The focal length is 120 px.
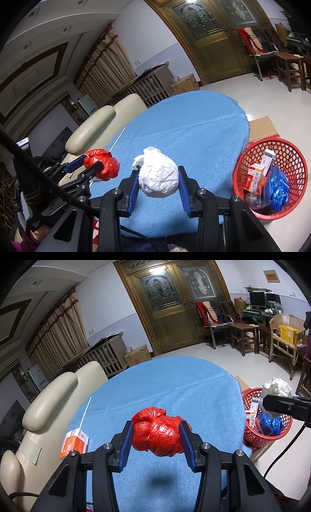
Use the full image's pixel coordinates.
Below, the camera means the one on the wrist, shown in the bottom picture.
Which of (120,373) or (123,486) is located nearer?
(123,486)

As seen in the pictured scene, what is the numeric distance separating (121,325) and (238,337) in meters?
2.412

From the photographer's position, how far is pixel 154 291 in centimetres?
185.1

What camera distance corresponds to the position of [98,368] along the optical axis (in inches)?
39.68

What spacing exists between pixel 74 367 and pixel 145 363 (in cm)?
217.8

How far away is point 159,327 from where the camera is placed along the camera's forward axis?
2.363 meters

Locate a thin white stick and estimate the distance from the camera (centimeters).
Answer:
(85, 412), 59.8 centimeters

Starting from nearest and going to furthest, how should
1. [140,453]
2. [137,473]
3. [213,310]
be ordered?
[137,473] → [140,453] → [213,310]

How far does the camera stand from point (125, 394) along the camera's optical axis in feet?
1.919

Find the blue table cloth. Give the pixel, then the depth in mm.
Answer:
[175,380], 526 mm

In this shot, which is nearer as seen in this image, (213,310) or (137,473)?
(137,473)

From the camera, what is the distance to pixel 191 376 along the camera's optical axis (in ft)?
1.643

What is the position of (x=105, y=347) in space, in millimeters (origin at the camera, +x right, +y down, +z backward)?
(-922, -844, -1949)

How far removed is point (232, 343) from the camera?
1.773 meters

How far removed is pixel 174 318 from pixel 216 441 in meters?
2.667

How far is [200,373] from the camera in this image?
49.4cm

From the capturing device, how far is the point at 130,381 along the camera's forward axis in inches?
27.16

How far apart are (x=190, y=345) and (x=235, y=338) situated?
3.825 feet

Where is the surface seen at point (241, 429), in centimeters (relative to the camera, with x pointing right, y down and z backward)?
(22.0, 9.3, -23.8)
